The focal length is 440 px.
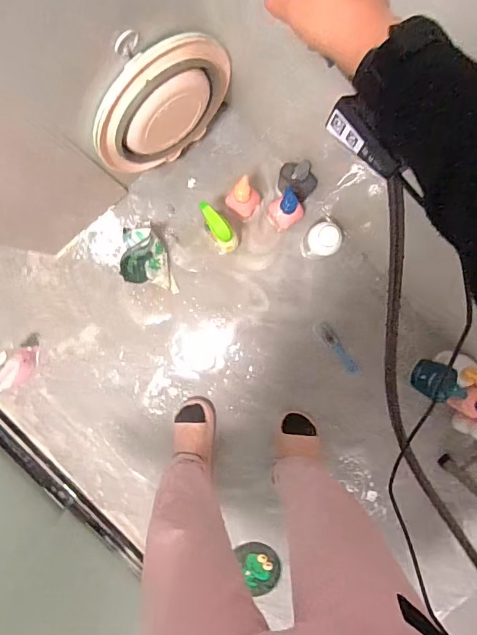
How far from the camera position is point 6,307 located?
1.116 meters

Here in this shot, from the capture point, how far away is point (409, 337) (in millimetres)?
1090

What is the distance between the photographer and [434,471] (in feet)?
3.662

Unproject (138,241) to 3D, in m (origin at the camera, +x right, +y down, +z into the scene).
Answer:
(-0.223, -0.169, 0.976)

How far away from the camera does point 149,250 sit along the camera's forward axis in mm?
1008

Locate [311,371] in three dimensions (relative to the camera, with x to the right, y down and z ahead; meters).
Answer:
(0.184, 0.135, 1.106)

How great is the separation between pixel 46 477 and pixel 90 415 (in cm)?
18.1

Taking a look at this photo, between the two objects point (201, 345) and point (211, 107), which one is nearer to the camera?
point (211, 107)

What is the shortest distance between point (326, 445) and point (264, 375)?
0.232 meters

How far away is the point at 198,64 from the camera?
2.519 feet

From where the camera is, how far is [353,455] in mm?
1083

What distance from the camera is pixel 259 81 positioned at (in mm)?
996

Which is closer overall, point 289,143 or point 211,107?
point 211,107

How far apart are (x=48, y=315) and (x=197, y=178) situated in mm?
516

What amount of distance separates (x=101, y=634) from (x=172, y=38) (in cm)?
105.2

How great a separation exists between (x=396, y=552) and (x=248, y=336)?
620 mm

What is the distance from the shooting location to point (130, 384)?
3.701ft

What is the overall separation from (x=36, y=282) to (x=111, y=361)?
0.275 meters

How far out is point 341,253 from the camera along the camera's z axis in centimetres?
108.6

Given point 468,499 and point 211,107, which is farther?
point 468,499

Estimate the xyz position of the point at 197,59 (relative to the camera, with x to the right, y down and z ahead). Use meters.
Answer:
(-0.071, -0.447, 0.757)
